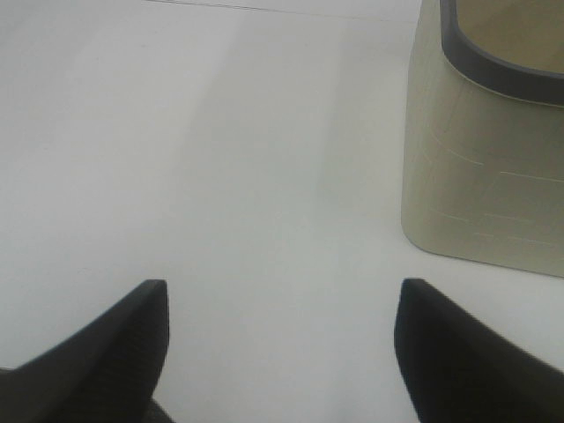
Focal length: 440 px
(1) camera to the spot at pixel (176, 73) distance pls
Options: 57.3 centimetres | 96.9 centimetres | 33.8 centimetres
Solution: 57.3 centimetres
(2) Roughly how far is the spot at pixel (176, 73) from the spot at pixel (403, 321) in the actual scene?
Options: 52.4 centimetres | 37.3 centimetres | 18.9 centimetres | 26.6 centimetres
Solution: 52.4 centimetres
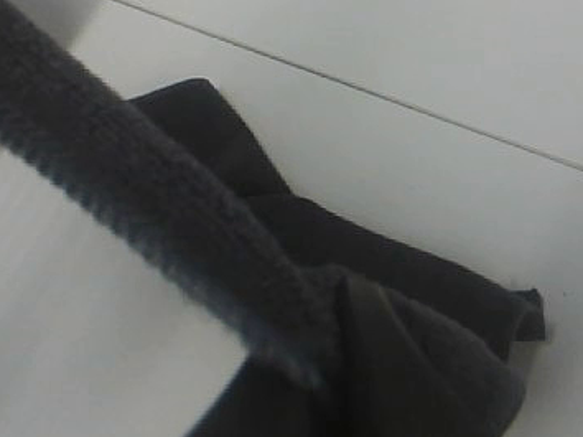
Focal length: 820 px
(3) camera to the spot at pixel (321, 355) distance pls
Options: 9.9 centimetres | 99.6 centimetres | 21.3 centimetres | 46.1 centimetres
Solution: 9.9 centimetres
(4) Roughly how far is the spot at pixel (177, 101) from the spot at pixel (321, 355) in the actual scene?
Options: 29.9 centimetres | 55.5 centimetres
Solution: 55.5 centimetres
